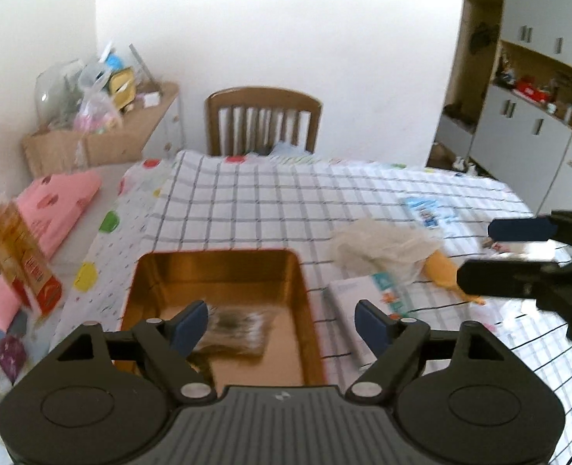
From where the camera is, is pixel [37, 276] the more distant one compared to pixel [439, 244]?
No
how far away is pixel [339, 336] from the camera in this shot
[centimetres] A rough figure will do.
Approximately 31cm
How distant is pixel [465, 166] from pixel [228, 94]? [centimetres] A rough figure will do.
Approximately 240cm
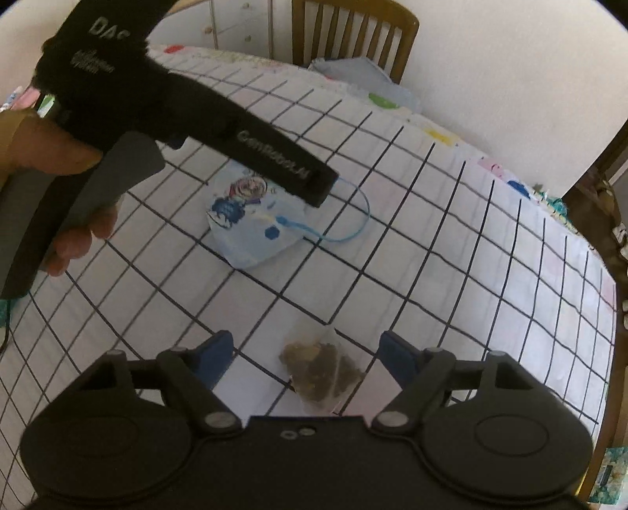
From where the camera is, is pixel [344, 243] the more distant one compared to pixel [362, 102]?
No
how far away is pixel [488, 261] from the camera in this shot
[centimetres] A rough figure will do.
Approximately 22cm
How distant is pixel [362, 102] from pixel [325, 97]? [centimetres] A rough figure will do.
Approximately 4cm
